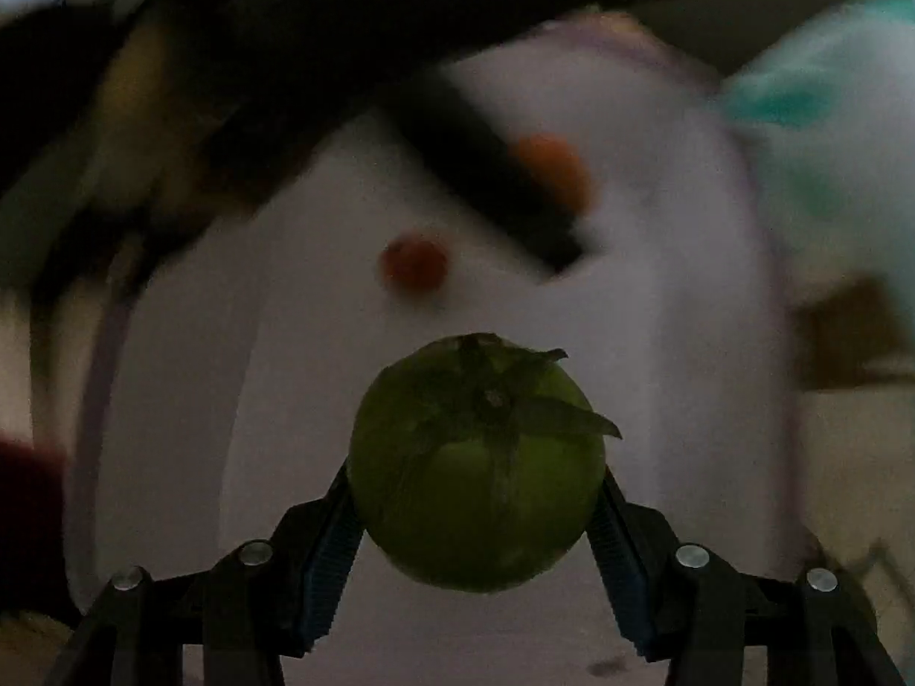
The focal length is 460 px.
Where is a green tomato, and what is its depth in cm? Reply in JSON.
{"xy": [476, 463], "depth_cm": 8.1}
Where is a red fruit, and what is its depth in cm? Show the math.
Position in the image: (414, 263)
Opposite edges: (379, 256), (447, 273)
Span in pixels = sqrt((447 - 379)^2 + (273 - 256)^2) = 70 px
True span ≈ 4.0 cm
Depth = focal length * true span / span in pixels = 460 * 4.0 / 70 = 26.3 cm
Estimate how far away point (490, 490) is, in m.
0.080
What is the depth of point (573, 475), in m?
0.086
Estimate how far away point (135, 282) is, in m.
0.106
